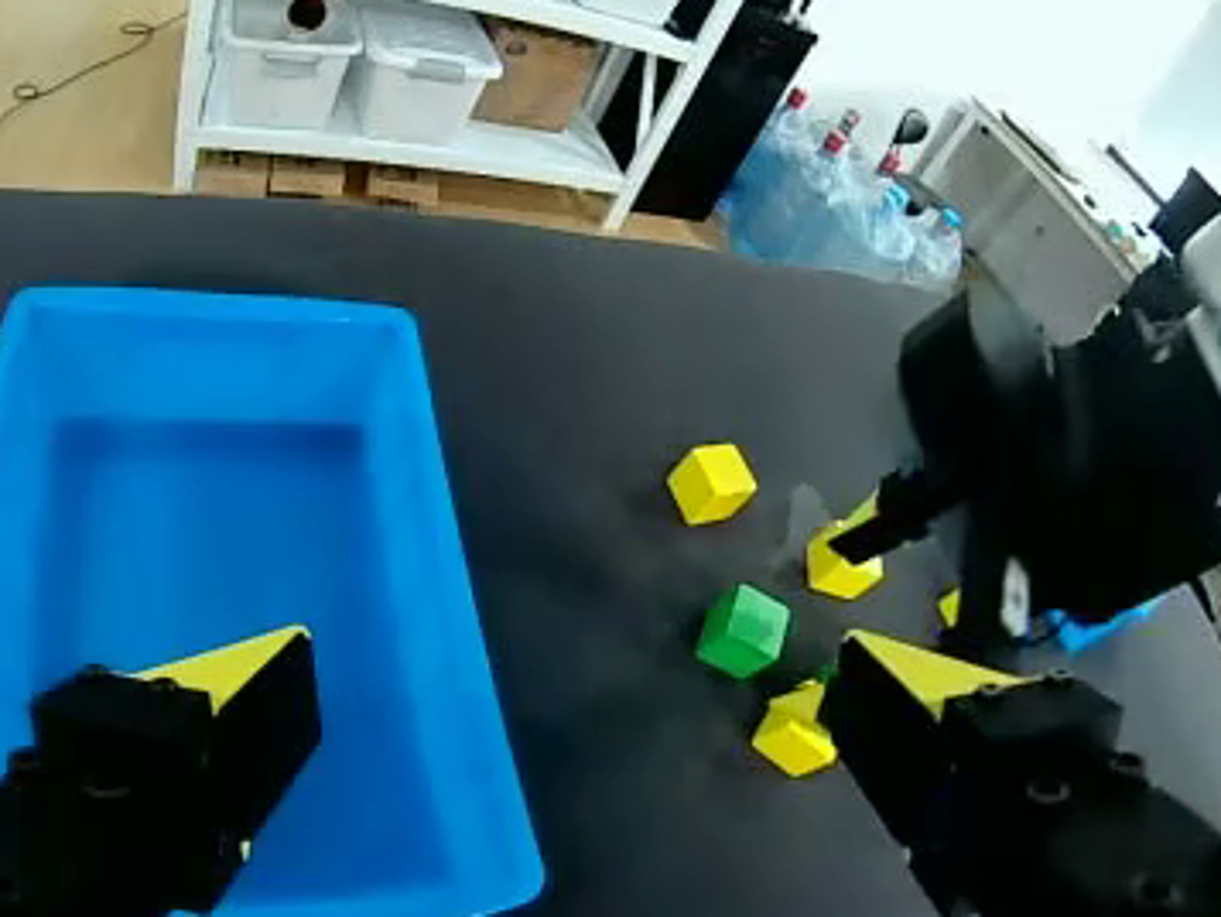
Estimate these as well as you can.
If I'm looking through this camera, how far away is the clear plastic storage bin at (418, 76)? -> 142.1cm
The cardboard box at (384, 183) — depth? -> 159.5cm
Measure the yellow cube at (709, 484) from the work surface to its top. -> 2.8cm
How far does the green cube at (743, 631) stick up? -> 3.0cm
